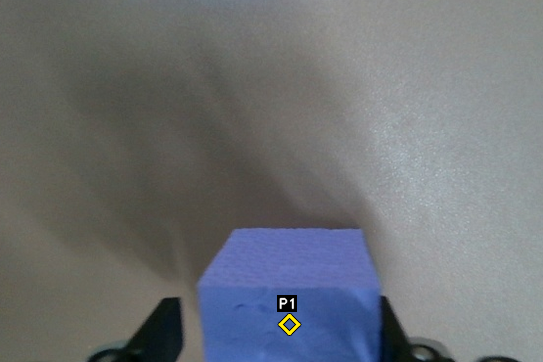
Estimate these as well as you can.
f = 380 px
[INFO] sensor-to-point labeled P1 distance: 12 cm
